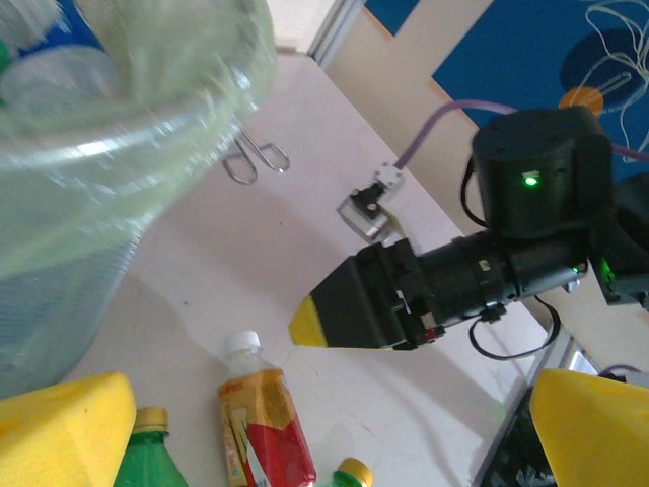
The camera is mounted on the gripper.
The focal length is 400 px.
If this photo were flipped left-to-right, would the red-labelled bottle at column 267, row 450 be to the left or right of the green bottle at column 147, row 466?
left

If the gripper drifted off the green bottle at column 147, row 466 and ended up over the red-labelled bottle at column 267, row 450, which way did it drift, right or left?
right

